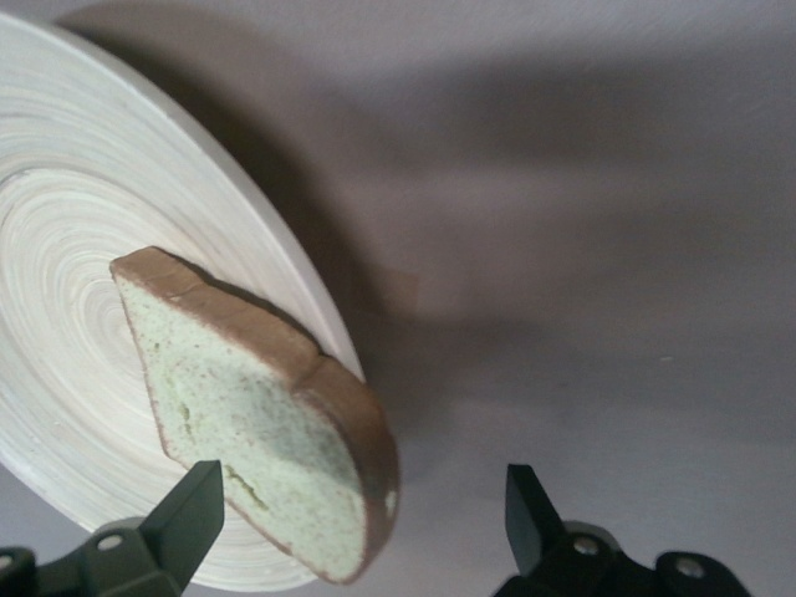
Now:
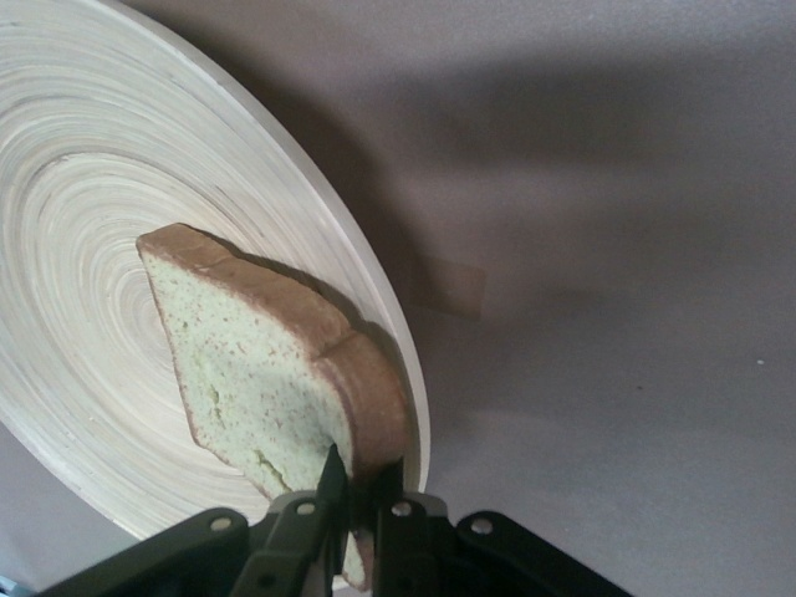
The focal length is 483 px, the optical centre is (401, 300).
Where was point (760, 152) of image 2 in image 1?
[653, 167]
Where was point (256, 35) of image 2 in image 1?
[195, 52]
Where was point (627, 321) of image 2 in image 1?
[548, 322]
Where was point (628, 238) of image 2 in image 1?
[544, 245]
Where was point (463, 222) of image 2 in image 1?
[395, 230]
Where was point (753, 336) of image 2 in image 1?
[659, 335]
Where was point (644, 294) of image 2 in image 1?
[562, 297]
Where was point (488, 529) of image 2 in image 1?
on the gripper
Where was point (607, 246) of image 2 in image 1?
[526, 253]
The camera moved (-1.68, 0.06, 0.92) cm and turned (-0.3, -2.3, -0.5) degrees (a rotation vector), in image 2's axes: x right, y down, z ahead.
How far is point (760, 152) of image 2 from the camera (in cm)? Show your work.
Same point in image 1: (653, 167)
Lens distortion: small
With the camera's turn undone = (653, 167) rotated by (0.3, 2.3, 0.5) degrees = (680, 164)
Parallax in x = 680 − 760 = -80 px
Pixels from centre = 680 − 401 = 279 px
Depth = (focal length × move right − pixels from centre × move ahead) / parallax = (483 × (-1.68) − 279 × 0.92) / (-80) = (-811.44 − 256.68) / (-80) = -1068.12 / (-80) = 13.4 cm
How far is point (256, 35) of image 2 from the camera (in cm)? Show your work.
Same point in image 1: (195, 52)
Lens distortion: small
With the camera's turn undone = (195, 52) rotated by (0.3, 2.3, 0.5) degrees = (219, 51)
Parallax in x = 219 − 256 = -37 px
Pixels from centre = 219 − 401 = -182 px
Depth = (focal length × move right − pixels from centre × move ahead) / parallax = (483 × (-1.68) − (-182) × 0.92) / (-37) = (-811.44 − (-167.44)) / (-37) = -644 / (-37) = 17.4 cm
